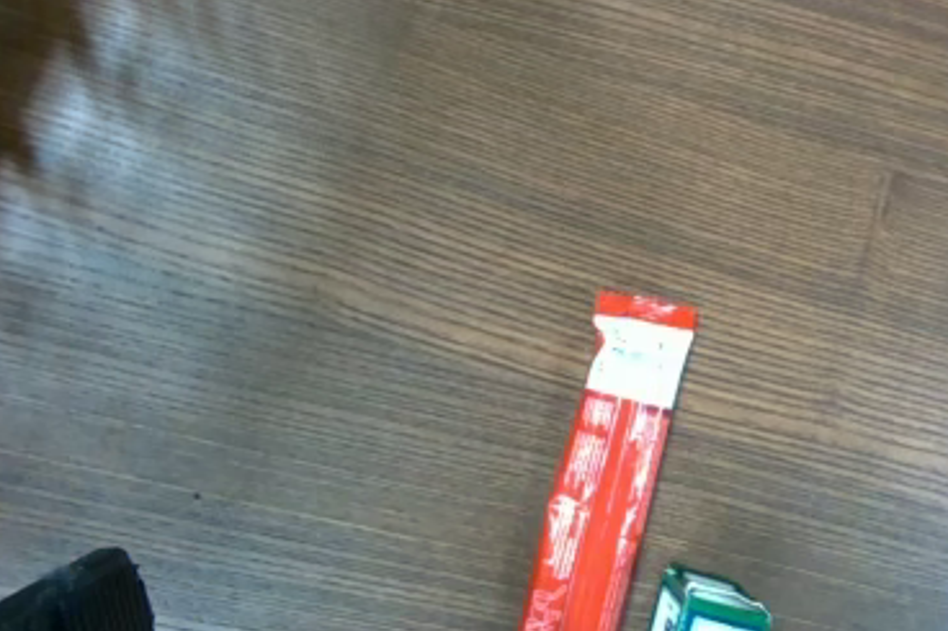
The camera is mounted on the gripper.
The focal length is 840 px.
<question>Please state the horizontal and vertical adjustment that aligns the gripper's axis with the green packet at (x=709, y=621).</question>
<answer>Right by 39 millimetres; down by 104 millimetres</answer>
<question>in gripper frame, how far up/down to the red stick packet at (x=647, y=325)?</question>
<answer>Down by 47 millimetres</answer>
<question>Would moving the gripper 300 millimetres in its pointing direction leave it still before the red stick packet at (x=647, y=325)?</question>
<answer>No</answer>
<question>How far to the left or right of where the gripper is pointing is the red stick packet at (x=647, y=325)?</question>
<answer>Right by 25 millimetres</answer>
